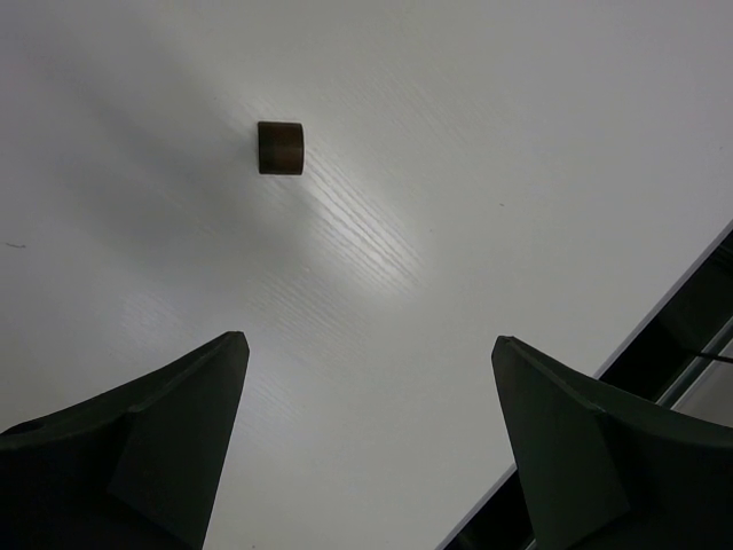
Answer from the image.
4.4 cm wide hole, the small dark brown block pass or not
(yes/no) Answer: yes
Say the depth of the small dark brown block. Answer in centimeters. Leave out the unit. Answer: 29.8
